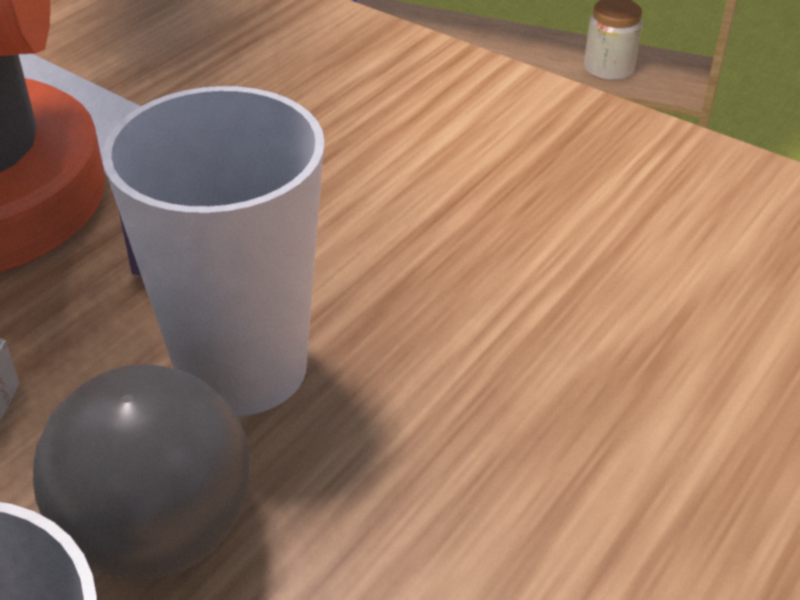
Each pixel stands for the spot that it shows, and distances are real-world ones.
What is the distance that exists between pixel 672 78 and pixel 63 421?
147.9 centimetres

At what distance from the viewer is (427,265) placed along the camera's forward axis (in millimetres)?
513

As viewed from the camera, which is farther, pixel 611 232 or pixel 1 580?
pixel 611 232

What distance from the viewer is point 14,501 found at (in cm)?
41.2

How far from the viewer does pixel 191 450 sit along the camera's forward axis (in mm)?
350

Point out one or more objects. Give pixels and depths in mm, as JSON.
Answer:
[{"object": "ball", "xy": [143, 470], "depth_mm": 342}]

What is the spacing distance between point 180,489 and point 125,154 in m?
0.127

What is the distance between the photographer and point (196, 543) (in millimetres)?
357

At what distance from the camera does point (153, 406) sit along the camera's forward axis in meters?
0.352

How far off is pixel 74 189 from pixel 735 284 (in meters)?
0.307

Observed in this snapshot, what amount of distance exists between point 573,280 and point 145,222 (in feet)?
0.702

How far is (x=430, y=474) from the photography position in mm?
423

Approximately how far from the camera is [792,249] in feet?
1.720

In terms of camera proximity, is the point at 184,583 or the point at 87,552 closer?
the point at 87,552

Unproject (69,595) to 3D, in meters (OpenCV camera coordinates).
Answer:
(-0.095, 0.085, 0.316)

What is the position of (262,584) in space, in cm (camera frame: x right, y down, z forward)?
(-4.8, 9.9, 38.6)

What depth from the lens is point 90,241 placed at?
1.718 feet
